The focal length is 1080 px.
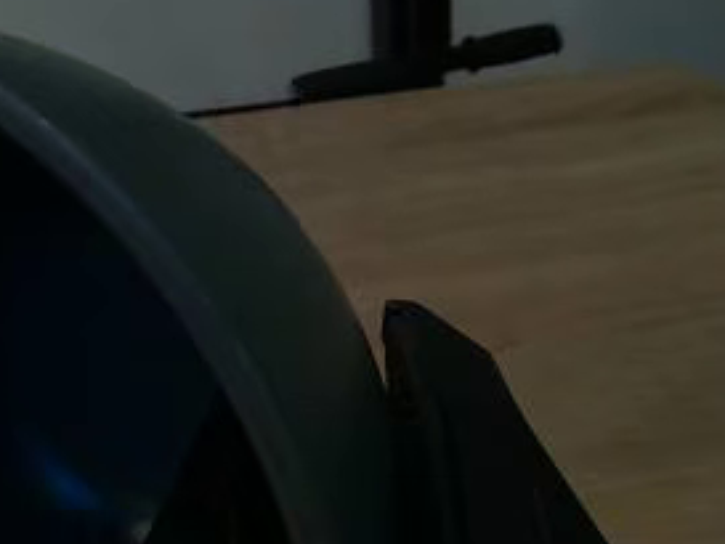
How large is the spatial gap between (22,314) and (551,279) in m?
0.310

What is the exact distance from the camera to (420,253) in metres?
0.438

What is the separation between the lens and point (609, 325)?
38.9 cm

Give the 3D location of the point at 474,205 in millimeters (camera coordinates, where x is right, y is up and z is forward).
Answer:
(47, 30, 473)

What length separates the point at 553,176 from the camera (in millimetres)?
494

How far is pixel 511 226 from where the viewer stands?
45.6 cm

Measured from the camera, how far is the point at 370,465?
7.6 centimetres

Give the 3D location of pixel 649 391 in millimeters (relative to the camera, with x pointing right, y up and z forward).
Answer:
(88, -37, 355)

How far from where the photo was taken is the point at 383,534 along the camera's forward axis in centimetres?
7.4

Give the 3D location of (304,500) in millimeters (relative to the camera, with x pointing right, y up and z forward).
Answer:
(-4, -13, 64)

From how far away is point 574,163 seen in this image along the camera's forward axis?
507 mm

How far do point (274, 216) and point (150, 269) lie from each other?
0.072 ft

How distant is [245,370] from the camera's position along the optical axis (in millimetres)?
61

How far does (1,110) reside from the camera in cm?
6.1
